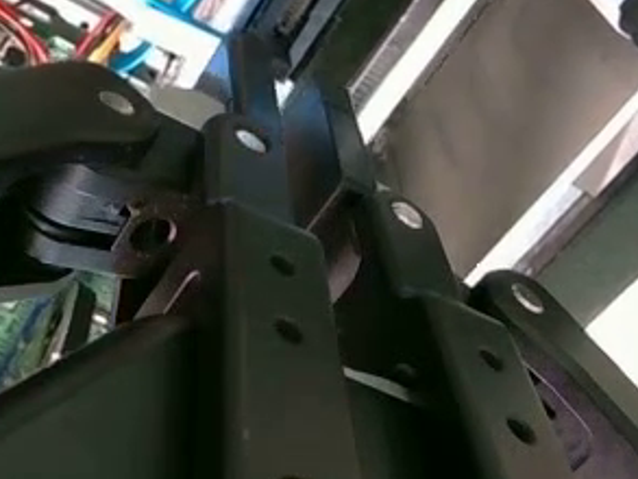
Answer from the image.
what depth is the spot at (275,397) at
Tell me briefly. Approximately 77 millimeters.
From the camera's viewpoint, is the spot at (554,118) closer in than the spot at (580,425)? no
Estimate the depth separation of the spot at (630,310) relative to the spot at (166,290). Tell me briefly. Approximately 329 millimeters.
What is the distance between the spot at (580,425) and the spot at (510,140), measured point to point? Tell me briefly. Best guess: 164 millimeters.
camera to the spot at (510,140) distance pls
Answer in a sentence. That's 266 millimeters.
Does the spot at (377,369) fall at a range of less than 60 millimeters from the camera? no
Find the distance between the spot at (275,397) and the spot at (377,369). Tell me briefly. roughly 33 millimeters
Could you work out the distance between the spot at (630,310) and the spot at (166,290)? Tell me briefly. Best guess: 368 millimeters.
